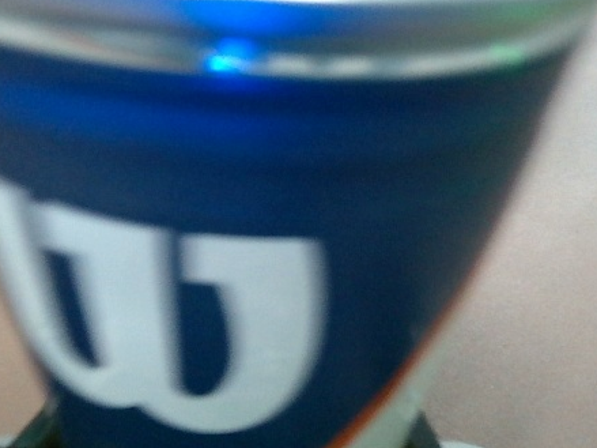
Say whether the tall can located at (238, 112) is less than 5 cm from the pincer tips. No
